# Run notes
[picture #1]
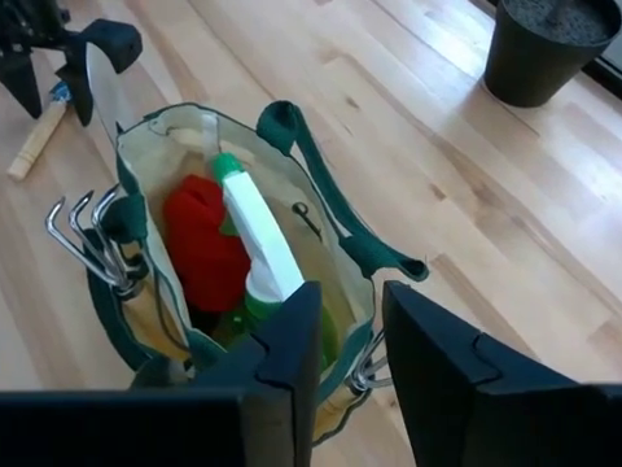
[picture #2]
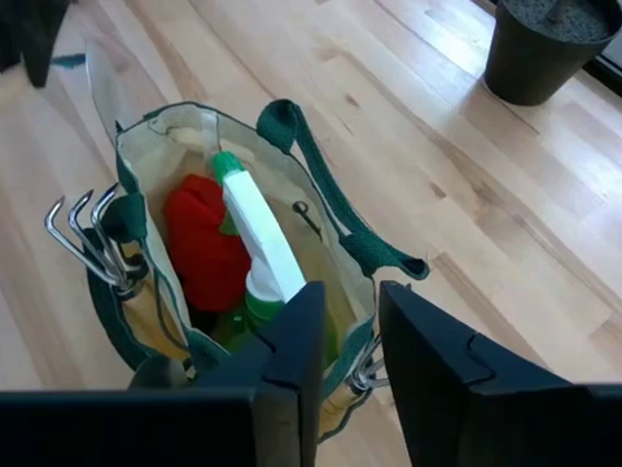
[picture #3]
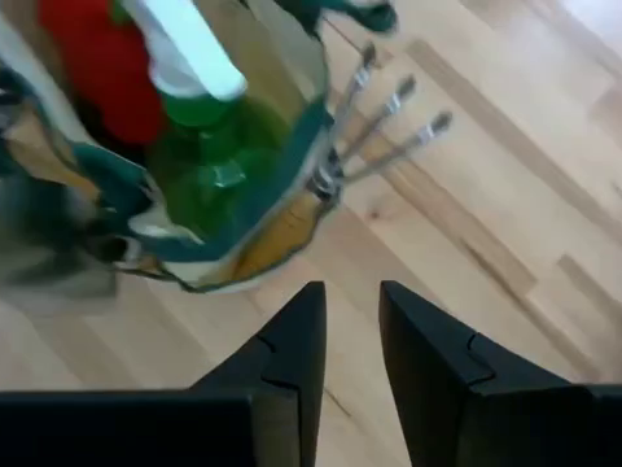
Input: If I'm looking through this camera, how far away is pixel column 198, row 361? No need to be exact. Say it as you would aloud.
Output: Eleven inches.
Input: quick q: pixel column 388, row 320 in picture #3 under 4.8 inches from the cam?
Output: Yes.
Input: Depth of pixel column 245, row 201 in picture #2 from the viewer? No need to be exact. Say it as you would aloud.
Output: Eight inches.
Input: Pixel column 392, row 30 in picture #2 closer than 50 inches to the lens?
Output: Yes.
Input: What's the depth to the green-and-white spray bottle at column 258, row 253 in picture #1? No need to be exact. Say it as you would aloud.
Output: Eight inches.
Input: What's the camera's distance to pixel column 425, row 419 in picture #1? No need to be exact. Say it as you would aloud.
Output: Three inches.
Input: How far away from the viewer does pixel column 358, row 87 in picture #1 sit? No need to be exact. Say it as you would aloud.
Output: Nineteen inches.
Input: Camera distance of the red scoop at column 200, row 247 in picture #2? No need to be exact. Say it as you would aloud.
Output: Eleven inches.
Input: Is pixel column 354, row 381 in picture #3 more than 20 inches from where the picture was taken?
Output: No.
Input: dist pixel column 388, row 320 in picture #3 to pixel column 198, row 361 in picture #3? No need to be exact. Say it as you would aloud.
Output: Eight inches.
